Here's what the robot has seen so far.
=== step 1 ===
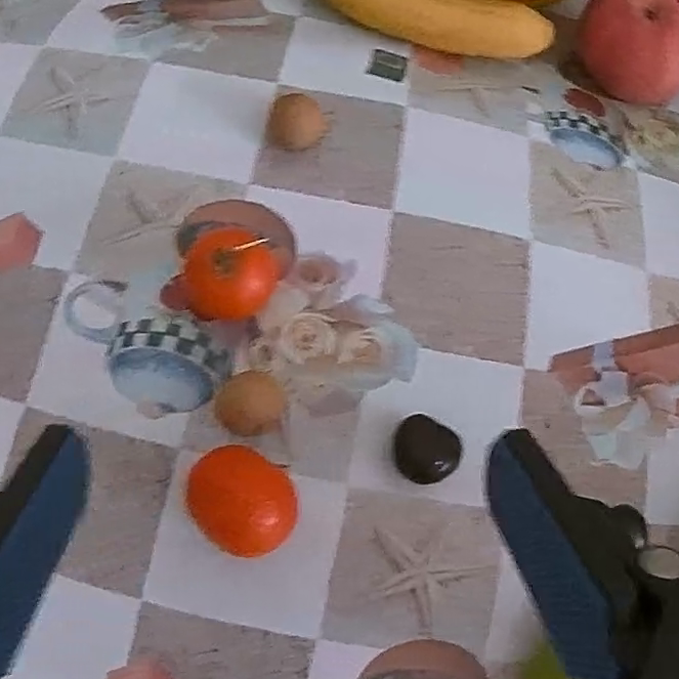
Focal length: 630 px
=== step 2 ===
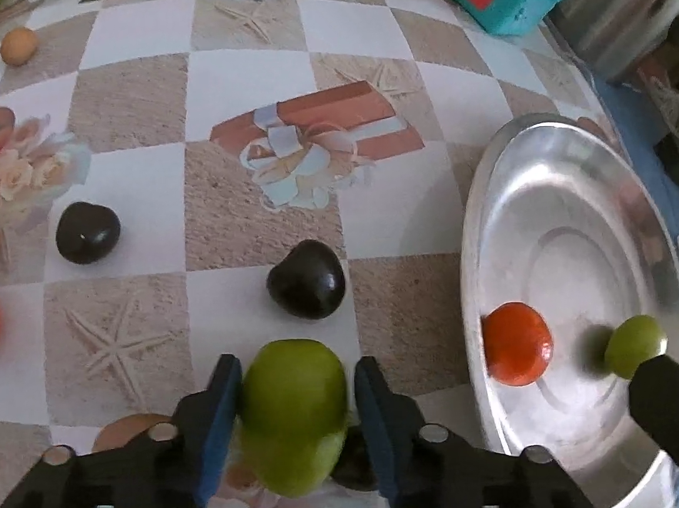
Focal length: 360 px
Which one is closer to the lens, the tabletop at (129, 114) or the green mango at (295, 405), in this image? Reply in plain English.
The green mango is in front.
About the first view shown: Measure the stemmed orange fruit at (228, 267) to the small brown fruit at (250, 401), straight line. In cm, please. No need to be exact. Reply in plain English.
That's roughly 5 centimetres.
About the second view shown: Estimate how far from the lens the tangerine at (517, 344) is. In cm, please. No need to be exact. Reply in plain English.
About 12 centimetres from the camera.
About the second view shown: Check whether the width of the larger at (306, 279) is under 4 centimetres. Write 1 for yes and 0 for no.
1
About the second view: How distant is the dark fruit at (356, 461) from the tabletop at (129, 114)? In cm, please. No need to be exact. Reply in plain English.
Somewhere around 18 centimetres.
